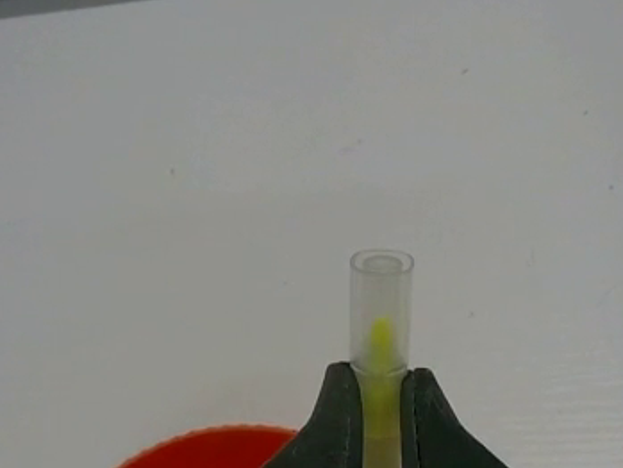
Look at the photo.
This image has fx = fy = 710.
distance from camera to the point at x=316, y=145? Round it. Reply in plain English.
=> About 40 cm.
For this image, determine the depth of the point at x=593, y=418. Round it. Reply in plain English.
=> It's about 29 cm away.
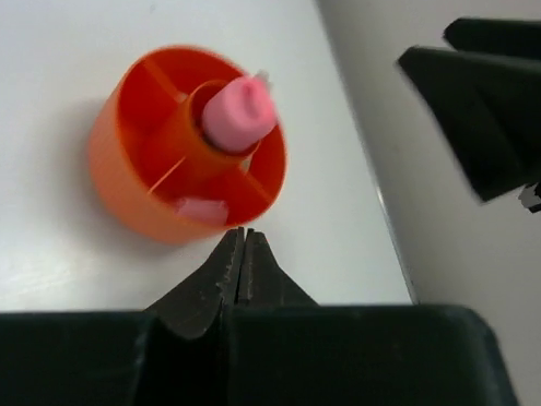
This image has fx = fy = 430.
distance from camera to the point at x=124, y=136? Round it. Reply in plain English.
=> About 35 cm.
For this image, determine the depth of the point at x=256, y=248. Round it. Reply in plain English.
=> It's about 12 cm away.
